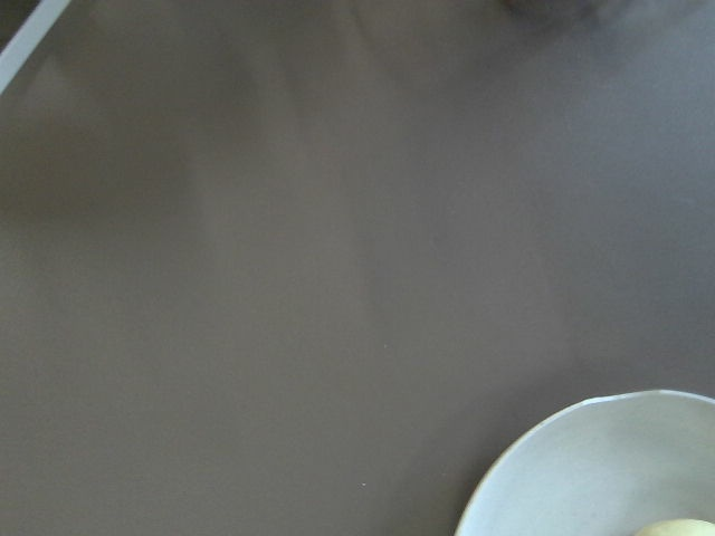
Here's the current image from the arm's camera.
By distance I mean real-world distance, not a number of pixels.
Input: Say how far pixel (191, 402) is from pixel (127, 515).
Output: around 0.053 m
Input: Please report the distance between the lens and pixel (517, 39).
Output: around 0.269 m
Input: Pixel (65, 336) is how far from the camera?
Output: around 0.230 m
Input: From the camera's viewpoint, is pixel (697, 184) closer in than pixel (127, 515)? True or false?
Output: false
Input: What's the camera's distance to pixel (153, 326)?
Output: around 0.233 m
